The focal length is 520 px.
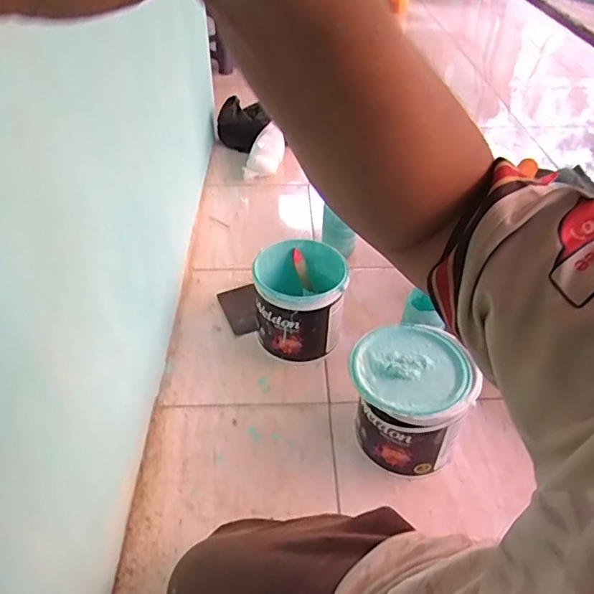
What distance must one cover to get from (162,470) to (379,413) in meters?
0.358

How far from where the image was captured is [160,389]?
942 millimetres

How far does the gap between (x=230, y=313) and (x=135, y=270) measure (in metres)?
0.300

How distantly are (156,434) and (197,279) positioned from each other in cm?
40.3

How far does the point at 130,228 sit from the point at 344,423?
467 millimetres

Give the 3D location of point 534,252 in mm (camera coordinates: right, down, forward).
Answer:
(104, -20, 229)

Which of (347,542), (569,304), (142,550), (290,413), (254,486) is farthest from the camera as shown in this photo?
(290,413)

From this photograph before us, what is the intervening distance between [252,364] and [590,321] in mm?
801

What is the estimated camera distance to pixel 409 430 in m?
0.735

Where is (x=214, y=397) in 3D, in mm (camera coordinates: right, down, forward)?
(-147, 181, 934)

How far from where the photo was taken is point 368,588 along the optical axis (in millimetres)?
473

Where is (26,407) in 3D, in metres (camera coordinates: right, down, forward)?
(-0.247, 0.101, 0.474)

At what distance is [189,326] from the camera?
1.059 m

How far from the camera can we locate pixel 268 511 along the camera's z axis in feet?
2.557

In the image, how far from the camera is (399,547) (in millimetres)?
508

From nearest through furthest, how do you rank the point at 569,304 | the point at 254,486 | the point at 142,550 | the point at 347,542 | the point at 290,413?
the point at 569,304, the point at 347,542, the point at 142,550, the point at 254,486, the point at 290,413

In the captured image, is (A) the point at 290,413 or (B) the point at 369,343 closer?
(B) the point at 369,343

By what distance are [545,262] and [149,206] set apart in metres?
0.742

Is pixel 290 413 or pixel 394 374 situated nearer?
pixel 394 374

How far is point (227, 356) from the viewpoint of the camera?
0.996 metres

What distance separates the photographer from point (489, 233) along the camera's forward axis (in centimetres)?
24.1

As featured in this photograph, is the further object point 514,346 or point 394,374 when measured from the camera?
point 394,374

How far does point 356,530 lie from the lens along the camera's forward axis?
21.13 inches
